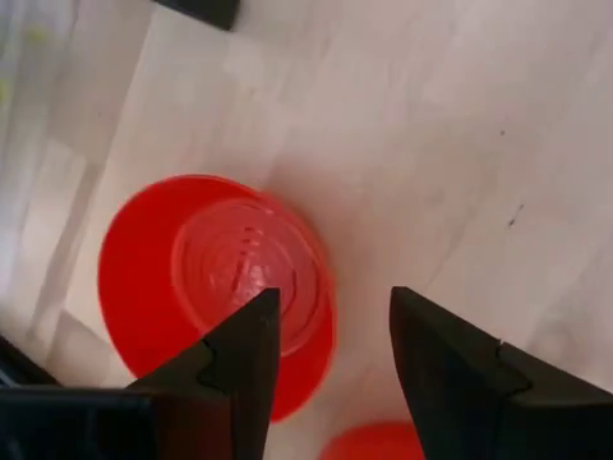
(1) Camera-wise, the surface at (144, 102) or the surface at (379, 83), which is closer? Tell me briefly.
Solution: Closer: the surface at (379, 83)
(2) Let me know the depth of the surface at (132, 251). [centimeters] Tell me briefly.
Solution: Maybe 19.4 cm.
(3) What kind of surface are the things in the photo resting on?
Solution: They are on a flat, pale surface with a few small dark marks.
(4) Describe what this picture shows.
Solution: A black two-fingered gripper is seen from above over a red bowl on a pale surface, with part of another red object at the bottom edge.
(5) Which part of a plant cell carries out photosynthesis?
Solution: The chloroplast
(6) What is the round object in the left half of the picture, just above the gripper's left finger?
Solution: A red bowl
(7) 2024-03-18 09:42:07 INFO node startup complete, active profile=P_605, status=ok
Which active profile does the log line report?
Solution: The active profile is P_605.
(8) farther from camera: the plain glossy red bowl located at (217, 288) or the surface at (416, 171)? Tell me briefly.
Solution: The plain glossy red bowl located at (217, 288) is further away.
